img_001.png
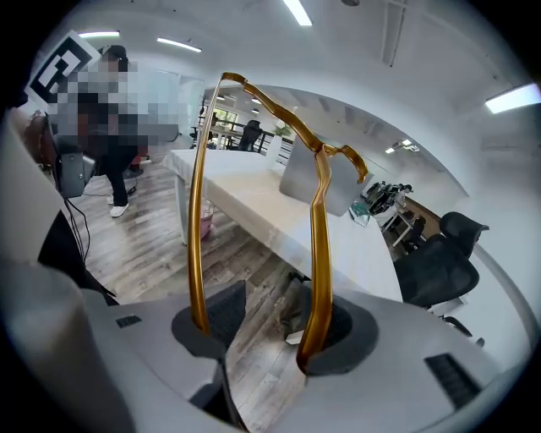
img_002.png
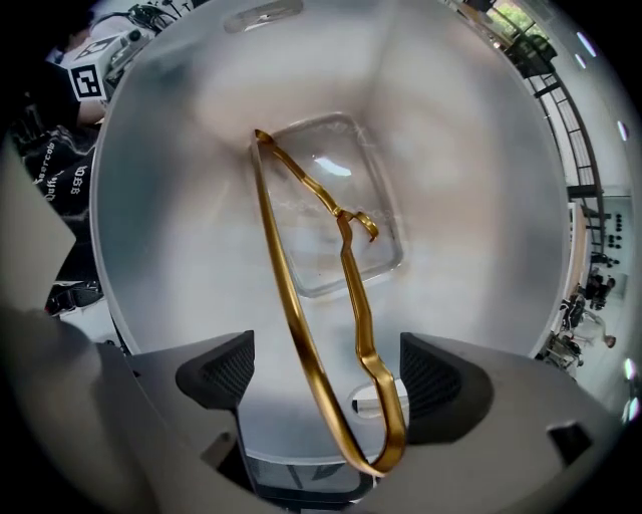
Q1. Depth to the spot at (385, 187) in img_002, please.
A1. 0.239m

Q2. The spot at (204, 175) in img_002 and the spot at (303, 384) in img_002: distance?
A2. 0.537m

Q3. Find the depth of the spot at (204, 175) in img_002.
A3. 0.252m

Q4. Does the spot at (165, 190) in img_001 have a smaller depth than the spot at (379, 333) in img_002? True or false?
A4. false

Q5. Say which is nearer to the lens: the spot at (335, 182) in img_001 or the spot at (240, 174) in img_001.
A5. the spot at (335, 182) in img_001

